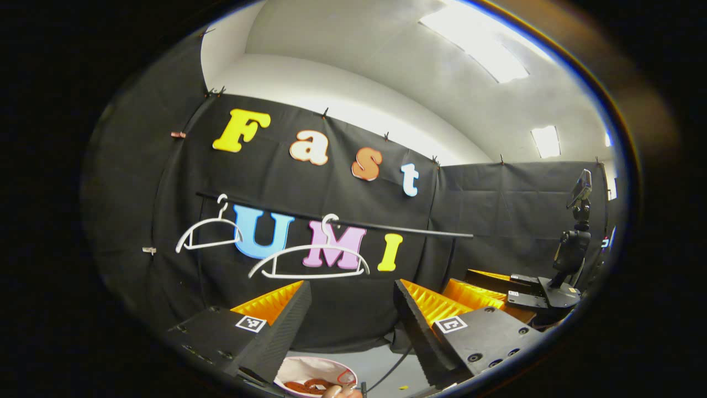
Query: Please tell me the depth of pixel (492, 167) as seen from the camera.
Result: 1088 mm
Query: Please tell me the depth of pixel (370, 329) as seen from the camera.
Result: 986 mm
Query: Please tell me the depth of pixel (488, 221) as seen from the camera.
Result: 953 mm
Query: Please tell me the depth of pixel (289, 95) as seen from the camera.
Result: 1422 mm
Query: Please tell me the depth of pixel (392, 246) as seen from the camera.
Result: 1046 mm
